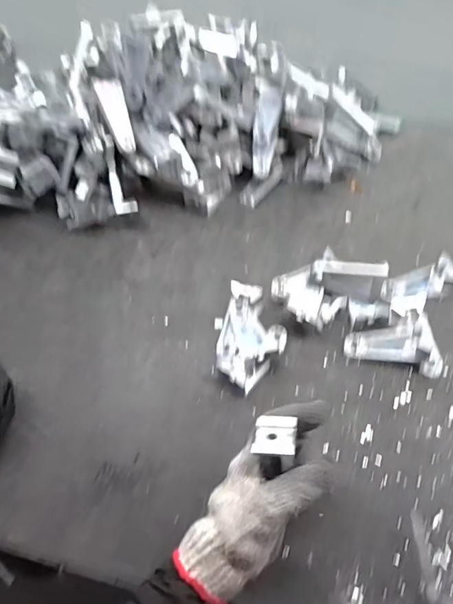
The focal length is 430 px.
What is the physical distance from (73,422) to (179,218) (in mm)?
349

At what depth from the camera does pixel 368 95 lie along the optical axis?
86.8 cm

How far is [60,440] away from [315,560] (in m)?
0.30

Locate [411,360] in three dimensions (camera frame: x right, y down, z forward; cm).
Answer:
(21.9, 7.0, 49.3)

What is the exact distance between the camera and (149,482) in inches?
17.60

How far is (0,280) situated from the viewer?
64.0 centimetres

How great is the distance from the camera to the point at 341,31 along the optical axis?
3.794 ft

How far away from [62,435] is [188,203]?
0.39 metres

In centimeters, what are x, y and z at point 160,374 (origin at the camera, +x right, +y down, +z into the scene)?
(-8.0, 9.2, 53.0)

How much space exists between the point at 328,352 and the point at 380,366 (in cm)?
6.4

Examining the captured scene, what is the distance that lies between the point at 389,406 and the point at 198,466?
0.23 m

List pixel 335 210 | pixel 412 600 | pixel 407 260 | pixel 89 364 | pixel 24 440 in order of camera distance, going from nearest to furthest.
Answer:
pixel 412 600, pixel 24 440, pixel 89 364, pixel 407 260, pixel 335 210

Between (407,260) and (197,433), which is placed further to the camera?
(407,260)

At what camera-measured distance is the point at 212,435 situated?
474 mm

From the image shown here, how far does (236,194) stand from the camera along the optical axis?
2.321 ft

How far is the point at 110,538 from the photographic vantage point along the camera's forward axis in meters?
0.42

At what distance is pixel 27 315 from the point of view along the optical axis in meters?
0.60

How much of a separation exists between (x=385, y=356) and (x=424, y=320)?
0.243ft

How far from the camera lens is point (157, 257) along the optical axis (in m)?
0.65

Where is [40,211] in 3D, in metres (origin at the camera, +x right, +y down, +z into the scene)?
(-0.301, -0.142, 0.736)

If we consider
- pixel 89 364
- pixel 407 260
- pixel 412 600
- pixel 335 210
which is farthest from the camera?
pixel 335 210

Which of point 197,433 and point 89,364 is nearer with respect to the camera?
point 197,433
